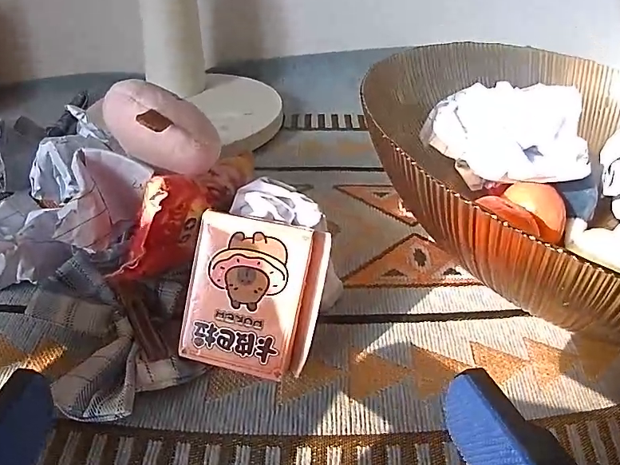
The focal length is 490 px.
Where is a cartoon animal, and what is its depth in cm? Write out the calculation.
Position in the image: (250, 268)
Opposite edges: (223, 288), (282, 243)
Apparent size = √((282 − 223)² + (288 − 243)²) = 74 px
Real size ≈ 2.6 cm
Depth = focal length × real size ÷ apparent size = 490 × 2.6 ÷ 74 = 17.2 cm
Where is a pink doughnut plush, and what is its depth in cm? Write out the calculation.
Position in the image: (158, 127)
Opposite edges: (144, 161), (177, 96)
Apparent size = √((177 − 144)² + (161 − 96)²) = 73 px
Real size ≈ 2.9 cm
Depth = focal length × real size ÷ apparent size = 490 × 2.9 ÷ 73 = 19.5 cm
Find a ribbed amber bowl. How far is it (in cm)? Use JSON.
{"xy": [574, 293], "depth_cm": 12.9}
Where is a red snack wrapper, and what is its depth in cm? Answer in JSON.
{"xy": [175, 203], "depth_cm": 18.5}
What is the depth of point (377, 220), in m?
0.27
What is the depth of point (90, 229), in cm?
20.5
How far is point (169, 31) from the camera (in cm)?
35.0
